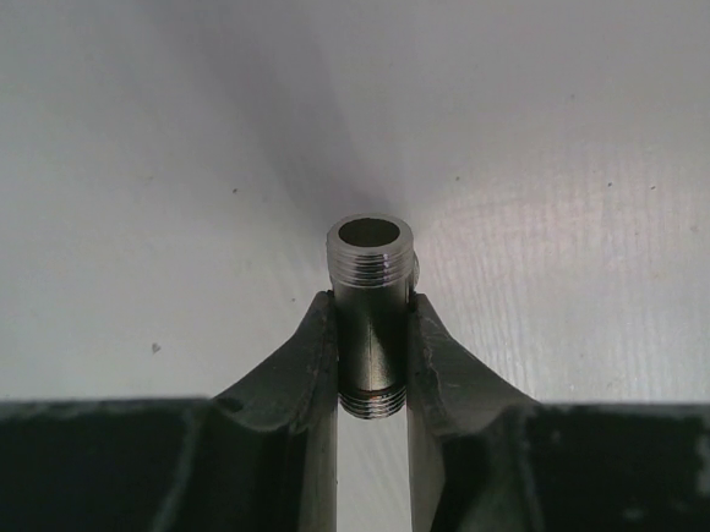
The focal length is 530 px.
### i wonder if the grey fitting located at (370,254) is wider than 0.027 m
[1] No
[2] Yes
1

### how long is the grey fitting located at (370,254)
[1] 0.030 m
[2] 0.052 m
2

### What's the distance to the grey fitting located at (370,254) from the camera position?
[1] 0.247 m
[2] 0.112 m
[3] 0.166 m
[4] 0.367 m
2

